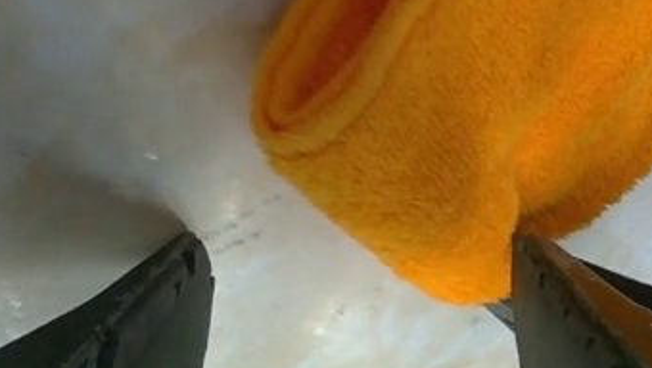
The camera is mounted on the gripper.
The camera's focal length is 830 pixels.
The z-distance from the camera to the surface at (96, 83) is 11.7 centimetres.
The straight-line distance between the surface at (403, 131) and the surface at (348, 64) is 1.6 centimetres.
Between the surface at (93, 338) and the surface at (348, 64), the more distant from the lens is the surface at (348, 64).
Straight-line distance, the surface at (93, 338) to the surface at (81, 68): 3.9 centimetres.
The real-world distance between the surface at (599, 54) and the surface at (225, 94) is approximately 7.7 centimetres.
